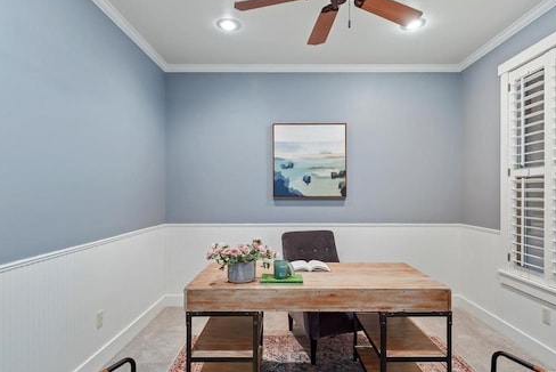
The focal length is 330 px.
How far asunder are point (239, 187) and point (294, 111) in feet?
3.62

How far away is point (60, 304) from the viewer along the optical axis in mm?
2168

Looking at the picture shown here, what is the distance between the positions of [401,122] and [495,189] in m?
1.27

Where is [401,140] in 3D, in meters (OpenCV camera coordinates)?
(1.48, -0.53, 3.80)

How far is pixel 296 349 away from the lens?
2.74 metres

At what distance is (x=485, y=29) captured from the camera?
9.49 ft

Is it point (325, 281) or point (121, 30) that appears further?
point (121, 30)

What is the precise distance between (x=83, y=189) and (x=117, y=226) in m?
0.55

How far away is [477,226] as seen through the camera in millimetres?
3340

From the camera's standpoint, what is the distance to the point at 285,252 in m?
2.88

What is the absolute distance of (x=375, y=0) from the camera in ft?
6.25

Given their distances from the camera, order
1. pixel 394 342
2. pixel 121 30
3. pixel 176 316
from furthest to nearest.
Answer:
pixel 176 316
pixel 121 30
pixel 394 342

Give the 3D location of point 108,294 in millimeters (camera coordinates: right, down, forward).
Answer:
(-1338, 873, 2699)

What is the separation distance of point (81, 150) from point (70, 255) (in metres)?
0.72

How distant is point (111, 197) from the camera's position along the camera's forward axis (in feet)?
9.08

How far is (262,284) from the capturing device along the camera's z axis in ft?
6.52

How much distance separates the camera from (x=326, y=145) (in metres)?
3.79

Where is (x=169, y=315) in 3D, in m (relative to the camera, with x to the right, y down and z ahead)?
(-1.16, 1.40, 3.59)

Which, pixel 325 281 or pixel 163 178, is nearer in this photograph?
pixel 325 281

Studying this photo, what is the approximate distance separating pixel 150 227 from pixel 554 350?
12.2 feet

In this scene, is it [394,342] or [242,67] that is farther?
[242,67]

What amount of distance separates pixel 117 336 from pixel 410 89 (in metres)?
3.88

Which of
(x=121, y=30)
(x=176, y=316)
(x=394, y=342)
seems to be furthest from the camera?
(x=176, y=316)
